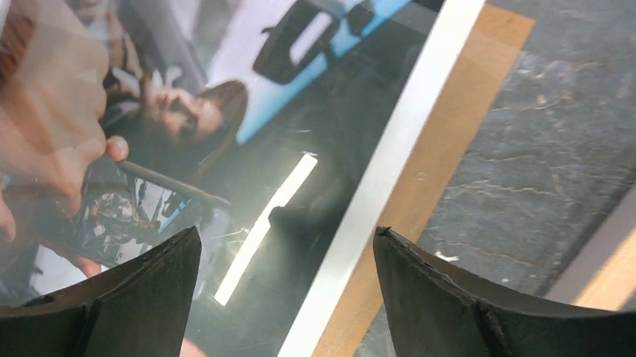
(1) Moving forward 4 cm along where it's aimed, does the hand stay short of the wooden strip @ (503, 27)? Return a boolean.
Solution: true
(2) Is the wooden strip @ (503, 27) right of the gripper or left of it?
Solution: right
